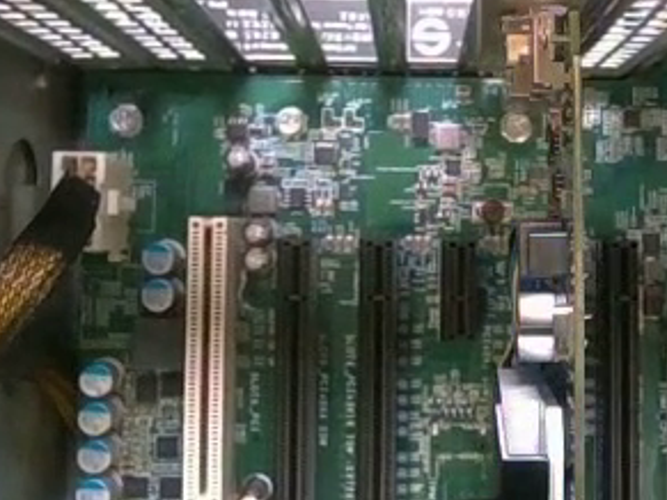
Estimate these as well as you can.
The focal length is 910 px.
1. farther from camera: the spot at pixel (292, 28) than the spot at pixel (292, 413)? Yes or no?
No.
2. At what distance from the camera does the spot at pixel (631, 301) appear (centimeters)? Just the number.
22.5
3. So is the spot at pixel (195, 159) further from the camera than 10 cm, would you say? Yes or no?
Yes.
4. What's the depth of the spot at pixel (377, 138) in this frame (centimeters)? Just the number.
23.6
